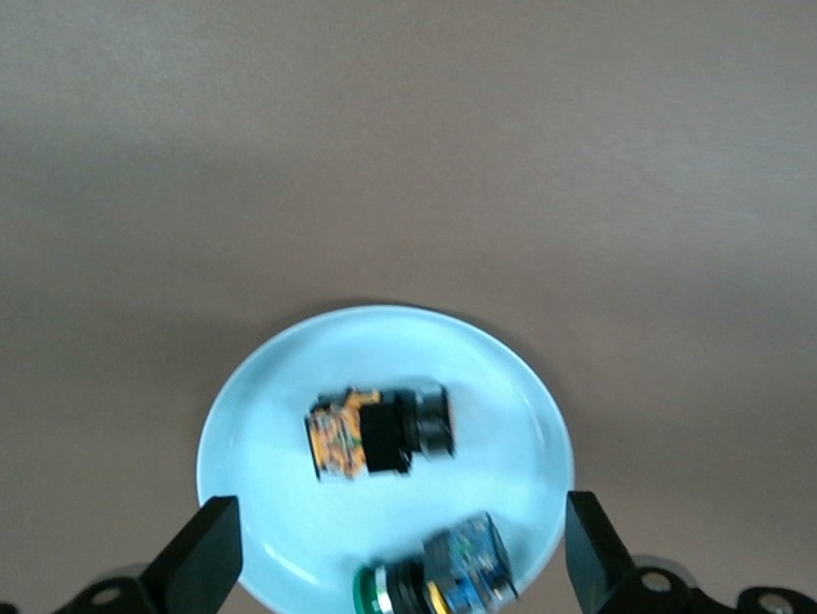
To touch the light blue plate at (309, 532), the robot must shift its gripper 61 millimeters to the left, 76 millimeters down and 124 millimeters forward.
